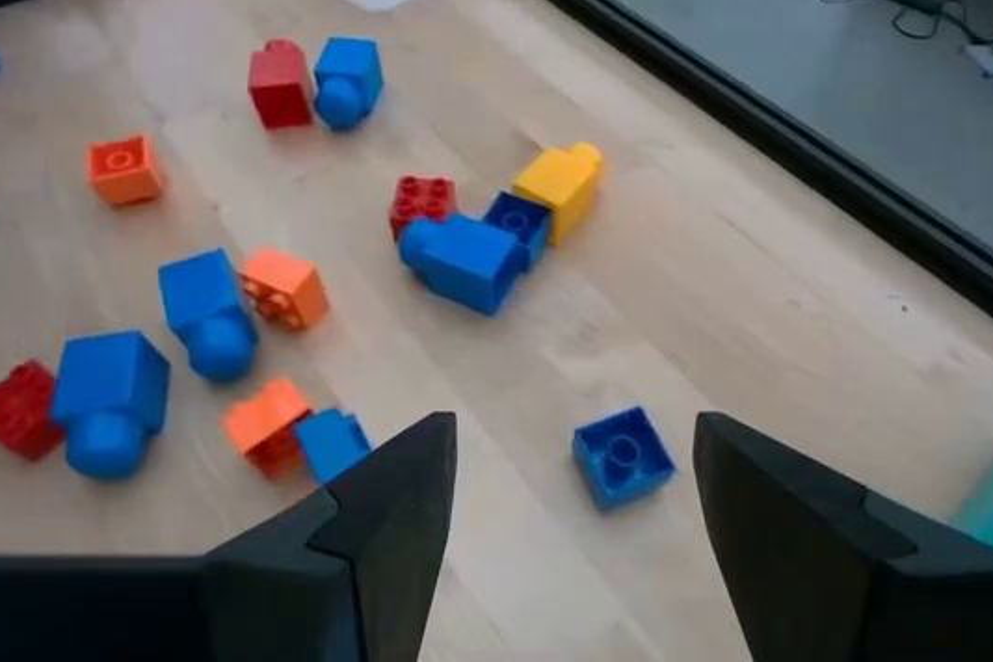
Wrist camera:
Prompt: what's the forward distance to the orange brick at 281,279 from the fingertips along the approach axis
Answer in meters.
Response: About 0.179 m.

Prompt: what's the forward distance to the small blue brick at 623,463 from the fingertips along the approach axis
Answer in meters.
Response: About 0.117 m.

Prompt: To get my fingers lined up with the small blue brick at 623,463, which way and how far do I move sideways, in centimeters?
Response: Right by 3.2 cm.

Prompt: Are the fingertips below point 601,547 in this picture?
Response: No.

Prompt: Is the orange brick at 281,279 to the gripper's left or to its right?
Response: Left.

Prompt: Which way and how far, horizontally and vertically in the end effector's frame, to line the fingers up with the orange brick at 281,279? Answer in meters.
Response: Left by 0.123 m / down by 0.022 m.

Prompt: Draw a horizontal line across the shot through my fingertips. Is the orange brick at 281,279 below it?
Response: No.

